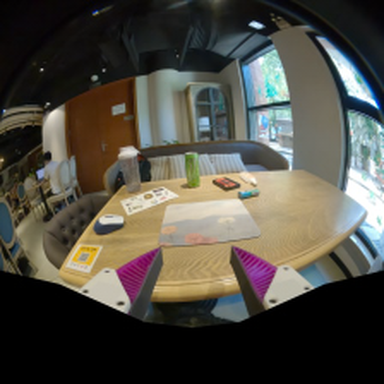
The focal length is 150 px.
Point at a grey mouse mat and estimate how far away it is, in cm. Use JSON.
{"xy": [209, 220], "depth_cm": 42.0}
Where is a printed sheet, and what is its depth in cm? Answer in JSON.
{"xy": [148, 199], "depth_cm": 59.3}
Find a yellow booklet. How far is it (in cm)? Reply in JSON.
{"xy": [81, 259], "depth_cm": 27.8}
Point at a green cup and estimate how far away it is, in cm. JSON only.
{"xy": [192, 169], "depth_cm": 63.8}
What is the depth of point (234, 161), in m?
1.487
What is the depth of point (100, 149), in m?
2.799
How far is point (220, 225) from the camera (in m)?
0.392
